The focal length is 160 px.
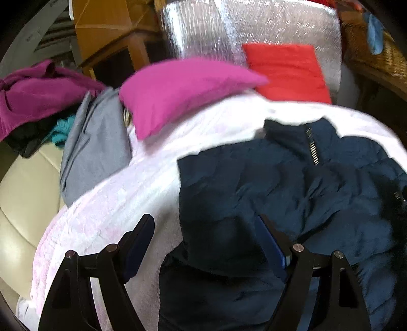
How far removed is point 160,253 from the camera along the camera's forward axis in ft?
0.622

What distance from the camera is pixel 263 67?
548 millimetres

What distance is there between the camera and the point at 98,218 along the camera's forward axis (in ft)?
0.887

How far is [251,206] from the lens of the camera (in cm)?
16.7

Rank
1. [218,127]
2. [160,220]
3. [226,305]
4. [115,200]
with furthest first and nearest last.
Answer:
1. [218,127]
2. [115,200]
3. [160,220]
4. [226,305]

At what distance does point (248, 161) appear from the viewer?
0.811 ft

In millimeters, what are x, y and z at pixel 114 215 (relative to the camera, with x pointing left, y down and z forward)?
(168, 77, 259)

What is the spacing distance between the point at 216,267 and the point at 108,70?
91.8 cm

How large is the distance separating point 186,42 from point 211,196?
848mm

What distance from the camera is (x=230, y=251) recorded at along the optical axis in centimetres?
14.3

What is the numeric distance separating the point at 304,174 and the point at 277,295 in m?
0.155

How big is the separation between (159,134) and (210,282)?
39.4 centimetres

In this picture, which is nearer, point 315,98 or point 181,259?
point 181,259

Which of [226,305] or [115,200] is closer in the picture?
[226,305]

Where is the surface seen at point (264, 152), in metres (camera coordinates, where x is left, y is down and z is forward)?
(-0.111, -0.039, 0.265)

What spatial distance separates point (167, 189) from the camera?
275mm

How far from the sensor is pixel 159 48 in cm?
62.2
